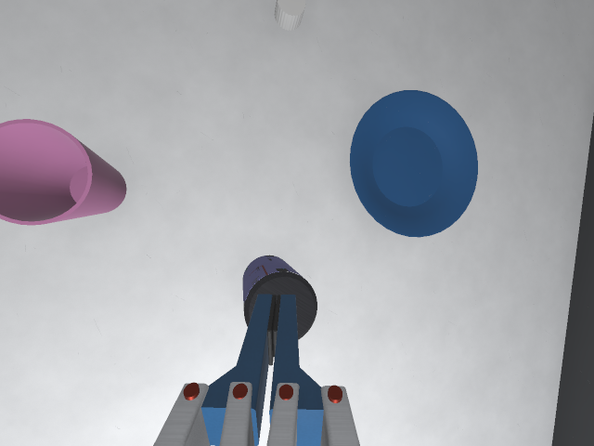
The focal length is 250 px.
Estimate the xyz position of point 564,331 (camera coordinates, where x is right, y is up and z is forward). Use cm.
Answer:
(48.2, -19.5, 45.8)

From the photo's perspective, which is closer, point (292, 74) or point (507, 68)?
point (292, 74)

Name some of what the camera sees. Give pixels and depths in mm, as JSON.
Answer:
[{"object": "plate", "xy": [413, 163], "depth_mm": 385}, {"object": "can", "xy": [278, 284], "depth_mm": 222}, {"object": "cup", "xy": [52, 176], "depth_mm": 264}]

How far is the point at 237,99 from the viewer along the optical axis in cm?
33.2

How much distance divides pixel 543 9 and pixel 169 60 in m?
0.627

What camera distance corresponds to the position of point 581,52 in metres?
0.466

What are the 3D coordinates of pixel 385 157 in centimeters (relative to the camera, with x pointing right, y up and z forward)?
(13.0, 9.6, 37.5)

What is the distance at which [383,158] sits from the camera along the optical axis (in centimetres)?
37.4

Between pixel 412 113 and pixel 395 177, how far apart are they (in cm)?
9.6

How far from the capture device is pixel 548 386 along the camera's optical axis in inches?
17.72

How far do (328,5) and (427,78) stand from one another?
0.182 metres

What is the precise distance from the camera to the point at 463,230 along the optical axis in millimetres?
410

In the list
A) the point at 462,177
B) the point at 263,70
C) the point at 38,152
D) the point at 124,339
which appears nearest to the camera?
the point at 38,152

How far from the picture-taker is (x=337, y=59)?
362 millimetres

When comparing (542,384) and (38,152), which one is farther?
(542,384)

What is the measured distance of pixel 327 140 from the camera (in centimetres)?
35.9

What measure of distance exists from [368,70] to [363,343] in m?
0.399

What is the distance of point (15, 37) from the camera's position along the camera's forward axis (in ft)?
0.919
